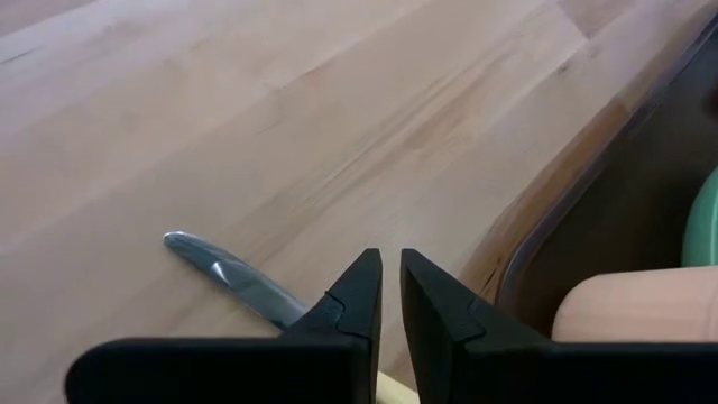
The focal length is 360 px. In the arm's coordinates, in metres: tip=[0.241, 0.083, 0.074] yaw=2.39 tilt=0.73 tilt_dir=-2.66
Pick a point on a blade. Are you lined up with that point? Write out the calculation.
Blade: at (252, 287)
Where the gripper would land if it went straight down: (338, 293)
Error right in the picture ≈ -0.041 m
Error up in the picture ≈ 0.001 m
Picture right, in the arm's axes = (cos(yaw), sin(yaw)) = (cos(2.39), sin(2.39)) = (-0.731, 0.683)
Picture up, in the arm's axes = (-sin(yaw), cos(yaw)) = (-0.683, -0.731)
Move = error right × picture right + error up × picture up = -0.041 × (-0.731, 0.683) + 0.001 × (-0.683, -0.731) = (0.029, -0.029) m
Target = tip + move = (0.241, 0.083) + (0.029, -0.029) = (0.270, 0.054) m
Length of the move = √(0.029² + (-0.029)²) = 0.041 m
Lined up (within 0.02 m)? 0.041 ≥ 0.02, so no
